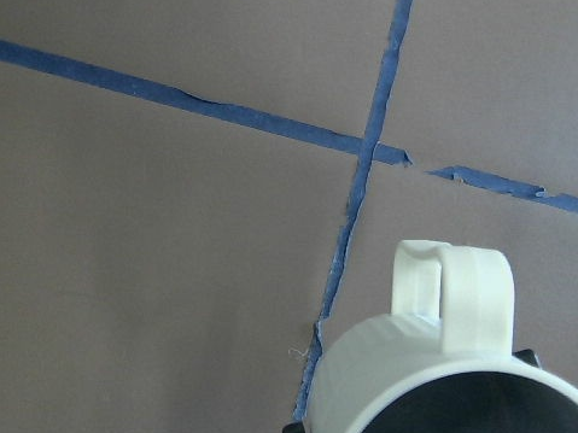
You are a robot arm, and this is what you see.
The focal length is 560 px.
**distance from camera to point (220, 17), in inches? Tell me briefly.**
From where the picture was taken, point (220, 17) is about 11.8 inches away.

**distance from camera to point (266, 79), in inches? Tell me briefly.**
From where the picture was taken, point (266, 79) is about 12.2 inches away.

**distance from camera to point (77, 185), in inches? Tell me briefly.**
From where the picture was taken, point (77, 185) is about 11.6 inches away.

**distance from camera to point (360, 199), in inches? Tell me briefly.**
From where the picture was taken, point (360, 199) is about 13.1 inches away.

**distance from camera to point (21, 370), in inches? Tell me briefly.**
From where the picture was taken, point (21, 370) is about 11.8 inches away.

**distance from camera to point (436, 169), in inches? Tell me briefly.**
From where the picture was taken, point (436, 169) is about 13.5 inches away.

